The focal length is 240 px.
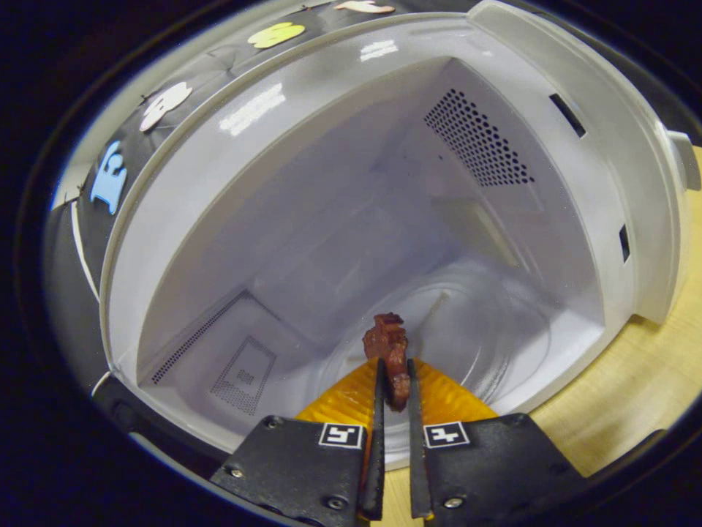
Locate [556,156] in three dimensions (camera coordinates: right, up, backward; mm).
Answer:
(74, 48, -52)

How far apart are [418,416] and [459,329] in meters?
0.150

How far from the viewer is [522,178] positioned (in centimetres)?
7.8

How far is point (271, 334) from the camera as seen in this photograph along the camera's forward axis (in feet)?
1.014

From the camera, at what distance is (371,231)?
320 millimetres

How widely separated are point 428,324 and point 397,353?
0.397ft

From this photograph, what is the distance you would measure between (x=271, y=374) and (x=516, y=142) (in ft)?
1.080

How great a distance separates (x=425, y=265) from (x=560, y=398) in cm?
26.1

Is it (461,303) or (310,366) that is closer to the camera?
(461,303)

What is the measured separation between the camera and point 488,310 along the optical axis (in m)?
0.188

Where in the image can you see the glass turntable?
(480, 322)

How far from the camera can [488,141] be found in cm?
7.8

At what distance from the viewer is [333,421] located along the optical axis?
0.243 feet

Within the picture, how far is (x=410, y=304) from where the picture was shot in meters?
0.288

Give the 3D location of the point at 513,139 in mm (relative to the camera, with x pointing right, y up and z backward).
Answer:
(62, 58, -63)

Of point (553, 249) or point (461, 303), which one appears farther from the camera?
point (461, 303)

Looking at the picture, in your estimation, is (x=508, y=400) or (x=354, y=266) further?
(x=354, y=266)

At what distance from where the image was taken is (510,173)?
0.083 meters
